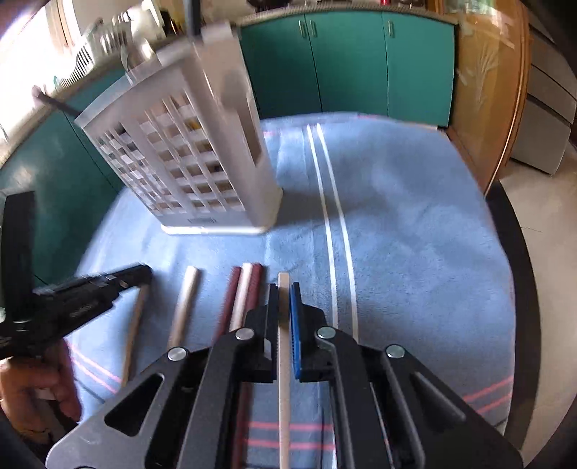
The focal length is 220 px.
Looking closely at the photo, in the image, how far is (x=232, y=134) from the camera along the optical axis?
12.6cm

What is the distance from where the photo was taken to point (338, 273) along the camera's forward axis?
159mm

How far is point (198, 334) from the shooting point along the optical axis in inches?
6.00

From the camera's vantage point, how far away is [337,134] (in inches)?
9.81

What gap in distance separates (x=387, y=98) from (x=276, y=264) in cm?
135.6

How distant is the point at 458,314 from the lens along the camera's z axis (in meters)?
0.115

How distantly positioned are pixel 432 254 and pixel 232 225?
172 mm

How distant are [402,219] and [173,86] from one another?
0.193 meters

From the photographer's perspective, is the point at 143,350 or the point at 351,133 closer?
the point at 143,350

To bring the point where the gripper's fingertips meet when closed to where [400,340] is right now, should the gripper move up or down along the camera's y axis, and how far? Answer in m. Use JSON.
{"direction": "down", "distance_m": 0.033}

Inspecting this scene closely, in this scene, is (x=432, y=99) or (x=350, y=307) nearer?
(x=350, y=307)

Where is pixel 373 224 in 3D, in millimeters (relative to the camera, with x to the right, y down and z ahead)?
(73, -8, 175)

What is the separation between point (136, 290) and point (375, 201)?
254 mm

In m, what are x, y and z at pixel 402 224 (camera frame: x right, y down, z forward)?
(0.098, -0.008, 0.168)

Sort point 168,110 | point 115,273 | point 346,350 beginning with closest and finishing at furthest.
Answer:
1. point 346,350
2. point 168,110
3. point 115,273

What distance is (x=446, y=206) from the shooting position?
0.167 meters

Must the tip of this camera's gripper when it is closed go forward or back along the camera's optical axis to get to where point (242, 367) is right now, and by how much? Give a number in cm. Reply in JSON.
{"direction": "back", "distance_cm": 6.4}

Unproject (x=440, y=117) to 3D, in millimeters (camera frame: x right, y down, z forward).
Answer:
(973, -731, 992)

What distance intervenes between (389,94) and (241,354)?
1438 millimetres

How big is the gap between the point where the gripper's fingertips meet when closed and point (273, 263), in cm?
5.1

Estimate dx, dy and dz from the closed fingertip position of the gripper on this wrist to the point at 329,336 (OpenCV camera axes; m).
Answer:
(0.016, 0.002, -0.053)

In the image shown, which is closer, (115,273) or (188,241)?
(115,273)

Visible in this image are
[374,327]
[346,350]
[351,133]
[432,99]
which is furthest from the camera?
[432,99]

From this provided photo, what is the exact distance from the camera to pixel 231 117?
12.1cm

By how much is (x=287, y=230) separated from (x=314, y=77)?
4.254 feet

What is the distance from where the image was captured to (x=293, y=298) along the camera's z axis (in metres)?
0.107

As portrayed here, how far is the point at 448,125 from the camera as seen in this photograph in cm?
100.9
